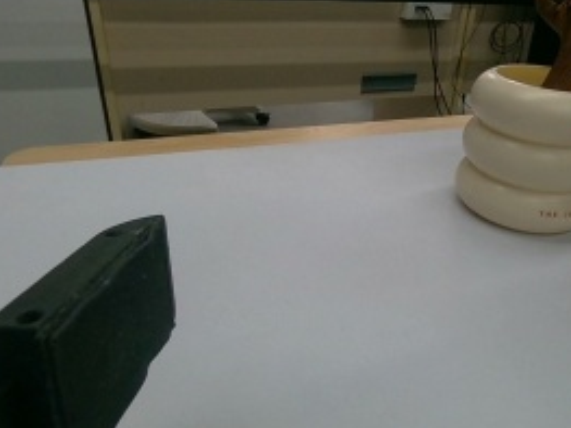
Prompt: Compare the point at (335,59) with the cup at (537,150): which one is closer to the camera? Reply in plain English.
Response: The cup at (537,150) is in front.

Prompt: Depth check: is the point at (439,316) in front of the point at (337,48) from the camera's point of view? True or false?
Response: true

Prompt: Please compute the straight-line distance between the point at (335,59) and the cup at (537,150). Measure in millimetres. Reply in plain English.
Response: Roughly 1316 mm.

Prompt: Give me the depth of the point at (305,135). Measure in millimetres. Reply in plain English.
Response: Around 520 mm.

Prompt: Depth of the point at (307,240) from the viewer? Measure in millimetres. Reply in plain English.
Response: The camera is 308 mm from the point at (307,240).

